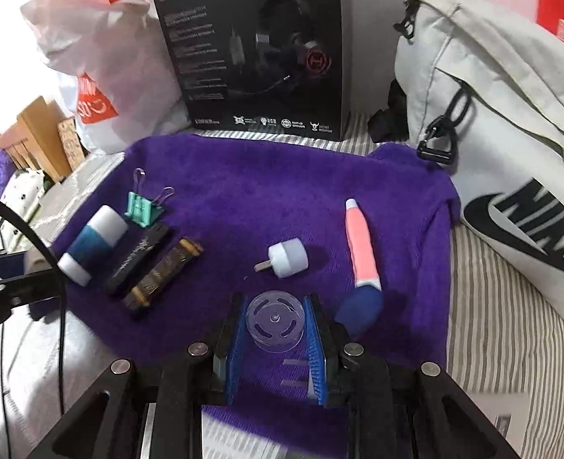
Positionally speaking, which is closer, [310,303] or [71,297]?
[310,303]

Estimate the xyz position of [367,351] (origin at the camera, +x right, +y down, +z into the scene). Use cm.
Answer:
(3.0, 4.1, 7.7)

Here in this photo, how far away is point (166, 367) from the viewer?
65 mm

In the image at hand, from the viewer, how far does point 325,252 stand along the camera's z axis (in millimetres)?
188

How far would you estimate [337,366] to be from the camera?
7.2cm

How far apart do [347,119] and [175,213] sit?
0.768 feet

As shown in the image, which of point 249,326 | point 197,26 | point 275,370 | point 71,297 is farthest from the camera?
point 197,26

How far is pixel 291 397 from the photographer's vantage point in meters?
0.128

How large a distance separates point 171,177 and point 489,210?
30.7 centimetres

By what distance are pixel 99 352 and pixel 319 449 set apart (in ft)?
0.589

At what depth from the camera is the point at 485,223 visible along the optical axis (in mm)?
160

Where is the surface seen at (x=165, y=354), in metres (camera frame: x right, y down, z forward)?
(-0.080, 0.086, 0.149)

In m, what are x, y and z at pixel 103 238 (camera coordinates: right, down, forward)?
(-0.161, 0.007, 0.190)

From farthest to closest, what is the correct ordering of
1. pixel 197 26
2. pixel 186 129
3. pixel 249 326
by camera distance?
pixel 186 129
pixel 197 26
pixel 249 326

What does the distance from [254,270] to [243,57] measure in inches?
8.78

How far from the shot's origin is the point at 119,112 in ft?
0.850

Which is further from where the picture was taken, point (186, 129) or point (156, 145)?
point (186, 129)

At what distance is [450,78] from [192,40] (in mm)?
264

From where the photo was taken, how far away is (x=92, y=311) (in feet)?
0.548

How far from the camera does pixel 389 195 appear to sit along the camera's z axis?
0.199 meters

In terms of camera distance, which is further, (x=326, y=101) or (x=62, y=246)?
(x=326, y=101)

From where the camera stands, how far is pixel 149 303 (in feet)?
0.546

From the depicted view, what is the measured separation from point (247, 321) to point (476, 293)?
177 mm
